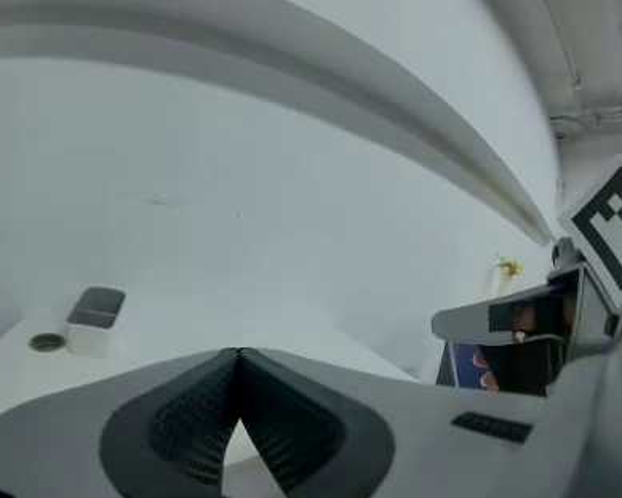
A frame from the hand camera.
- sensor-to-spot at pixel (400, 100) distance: 70.0 centimeters
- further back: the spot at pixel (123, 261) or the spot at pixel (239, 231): the spot at pixel (239, 231)
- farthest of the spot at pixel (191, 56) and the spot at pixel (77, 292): the spot at pixel (191, 56)
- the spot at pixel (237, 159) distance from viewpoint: 48.9 centimeters
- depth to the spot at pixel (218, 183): 47.3 centimeters
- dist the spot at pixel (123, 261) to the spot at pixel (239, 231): 25.7 centimeters
